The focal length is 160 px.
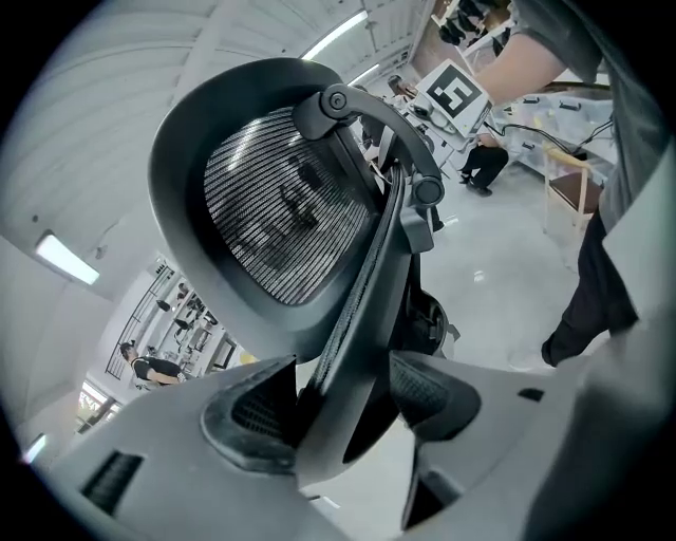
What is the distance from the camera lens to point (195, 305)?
242.1 cm
